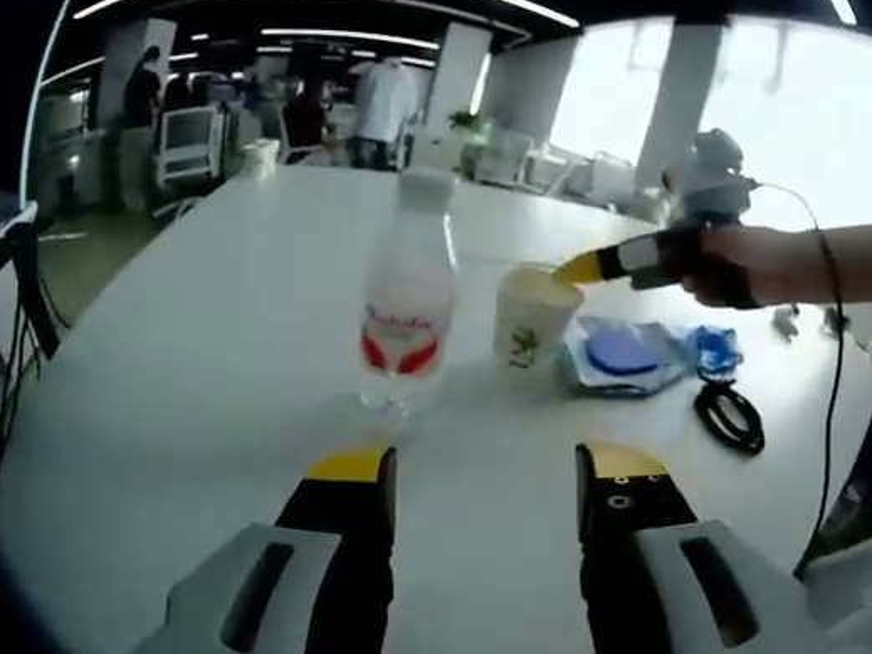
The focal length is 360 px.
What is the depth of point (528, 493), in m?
0.22
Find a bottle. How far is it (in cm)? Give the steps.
Position in the image: (410, 303)
Opposite edges: (366, 286), (454, 297)
Size in the image = sqrt((454 - 366)^2 + (297 - 286)^2) = 89 px
True size ≈ 4.8 cm
Depth = focal length * true size / size in the image = 360 * 4.8 / 89 = 19.4 cm
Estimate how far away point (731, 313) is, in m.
0.65
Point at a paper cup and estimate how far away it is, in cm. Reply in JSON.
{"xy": [536, 305], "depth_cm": 26.4}
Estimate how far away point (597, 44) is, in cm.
336.8
